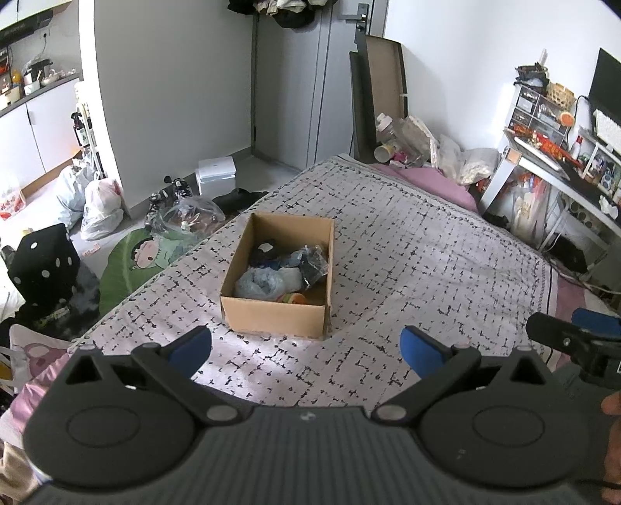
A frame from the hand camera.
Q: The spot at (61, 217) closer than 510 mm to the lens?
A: No.
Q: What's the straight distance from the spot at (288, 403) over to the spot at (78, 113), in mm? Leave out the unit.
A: 1620
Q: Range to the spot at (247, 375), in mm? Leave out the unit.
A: 396
